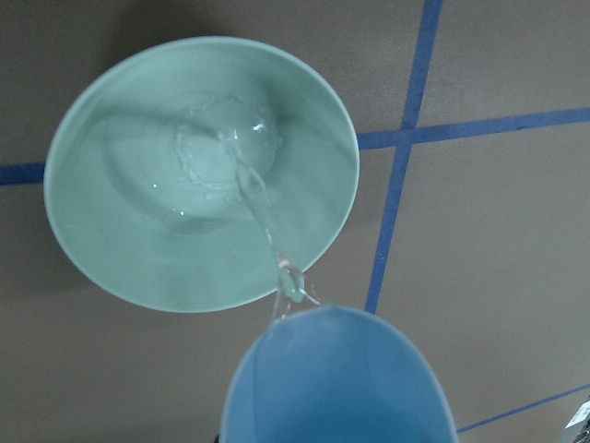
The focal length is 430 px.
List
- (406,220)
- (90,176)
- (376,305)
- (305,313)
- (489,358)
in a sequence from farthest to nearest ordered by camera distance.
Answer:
(489,358) > (376,305) > (406,220) > (90,176) > (305,313)

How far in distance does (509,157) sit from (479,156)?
2.5 cm

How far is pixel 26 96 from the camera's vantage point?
163mm

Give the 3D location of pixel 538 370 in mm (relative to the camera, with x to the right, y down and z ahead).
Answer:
(275, 170, 479)

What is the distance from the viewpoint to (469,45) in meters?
0.22

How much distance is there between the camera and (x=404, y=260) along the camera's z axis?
292 mm

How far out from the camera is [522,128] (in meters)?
0.26

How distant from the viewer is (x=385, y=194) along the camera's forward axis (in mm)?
253

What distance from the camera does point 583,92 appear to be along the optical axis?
26.1cm

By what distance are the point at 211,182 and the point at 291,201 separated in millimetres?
41

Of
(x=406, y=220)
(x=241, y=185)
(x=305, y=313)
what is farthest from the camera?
(x=406, y=220)

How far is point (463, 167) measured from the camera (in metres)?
0.26

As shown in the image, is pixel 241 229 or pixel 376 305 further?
pixel 376 305

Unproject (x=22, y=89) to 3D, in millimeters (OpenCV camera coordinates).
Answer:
(-104, -50, 161)

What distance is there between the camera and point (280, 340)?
5.58 inches

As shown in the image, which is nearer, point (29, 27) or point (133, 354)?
point (29, 27)

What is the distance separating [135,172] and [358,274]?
160 millimetres

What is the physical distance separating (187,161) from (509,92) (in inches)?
7.23

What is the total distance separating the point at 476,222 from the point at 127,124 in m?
0.23

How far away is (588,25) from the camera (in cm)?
23.4

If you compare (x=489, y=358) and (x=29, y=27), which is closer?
(x=29, y=27)

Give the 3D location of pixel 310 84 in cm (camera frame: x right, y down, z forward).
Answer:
(0.6, -5.1, 16.0)

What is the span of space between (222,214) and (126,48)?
85 mm
